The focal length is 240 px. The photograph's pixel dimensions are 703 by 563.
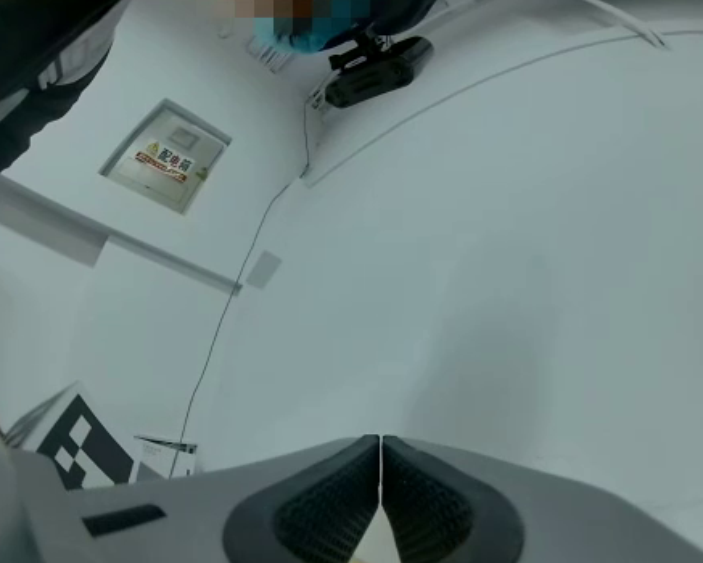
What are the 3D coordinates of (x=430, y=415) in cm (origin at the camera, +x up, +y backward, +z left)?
(-24.0, -37.9, -13.8)

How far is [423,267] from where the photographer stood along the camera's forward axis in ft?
1.775

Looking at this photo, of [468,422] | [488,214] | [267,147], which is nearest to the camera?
[468,422]

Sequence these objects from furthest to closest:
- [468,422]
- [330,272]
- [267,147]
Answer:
[267,147]
[330,272]
[468,422]

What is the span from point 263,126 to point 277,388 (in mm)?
1559

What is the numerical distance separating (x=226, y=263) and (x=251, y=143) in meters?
0.774

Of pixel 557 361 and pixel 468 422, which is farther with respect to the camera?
pixel 468 422

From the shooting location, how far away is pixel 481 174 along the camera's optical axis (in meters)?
0.532

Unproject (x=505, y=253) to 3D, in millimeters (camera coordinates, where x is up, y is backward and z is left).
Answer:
(60, -409, -290)

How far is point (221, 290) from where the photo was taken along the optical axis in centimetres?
117.9

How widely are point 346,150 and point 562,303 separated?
1233mm

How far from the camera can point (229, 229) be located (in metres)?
1.201

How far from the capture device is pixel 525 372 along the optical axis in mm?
299

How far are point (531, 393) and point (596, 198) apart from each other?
0.373 metres

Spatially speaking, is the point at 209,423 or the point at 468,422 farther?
the point at 209,423

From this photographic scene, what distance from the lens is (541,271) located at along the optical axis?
34.5 cm

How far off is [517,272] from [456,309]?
0.133 meters

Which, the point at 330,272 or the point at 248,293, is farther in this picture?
the point at 248,293

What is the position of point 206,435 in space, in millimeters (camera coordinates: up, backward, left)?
(-704, -952, 714)

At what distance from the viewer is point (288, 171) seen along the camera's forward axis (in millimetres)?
1495

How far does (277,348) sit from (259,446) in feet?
1.190

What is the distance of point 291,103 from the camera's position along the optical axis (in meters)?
1.642

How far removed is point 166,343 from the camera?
3.155 feet
